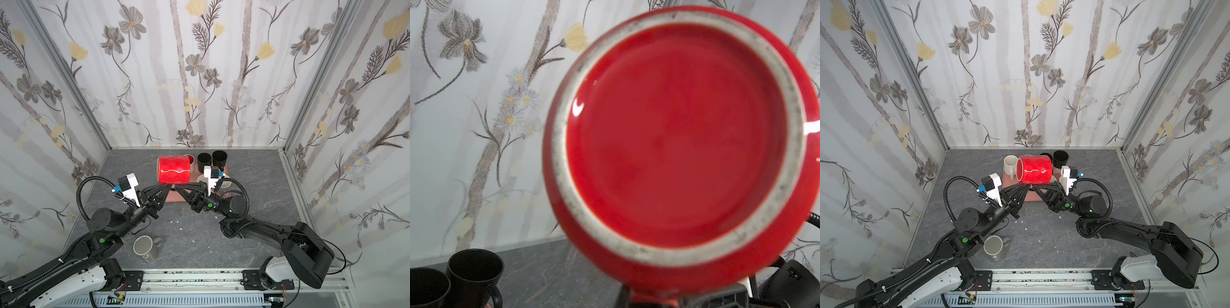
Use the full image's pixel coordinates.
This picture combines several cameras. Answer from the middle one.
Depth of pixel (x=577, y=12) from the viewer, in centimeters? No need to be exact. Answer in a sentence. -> In this image, the depth of pixel (x=577, y=12) is roughly 70 centimeters.
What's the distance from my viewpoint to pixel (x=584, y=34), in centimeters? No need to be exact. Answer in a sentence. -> The camera is separated from pixel (x=584, y=34) by 74 centimeters.
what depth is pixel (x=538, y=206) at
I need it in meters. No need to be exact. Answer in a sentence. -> Relative to the camera, pixel (x=538, y=206) sits at a depth of 0.86 meters.
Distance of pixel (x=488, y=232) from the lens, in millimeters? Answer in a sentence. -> In camera coordinates, pixel (x=488, y=232) has a depth of 767 millimeters.
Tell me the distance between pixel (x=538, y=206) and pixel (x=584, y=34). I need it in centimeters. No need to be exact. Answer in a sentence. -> The straight-line distance between pixel (x=538, y=206) and pixel (x=584, y=34) is 50 centimeters.
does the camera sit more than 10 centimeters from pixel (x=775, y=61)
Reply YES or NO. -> NO
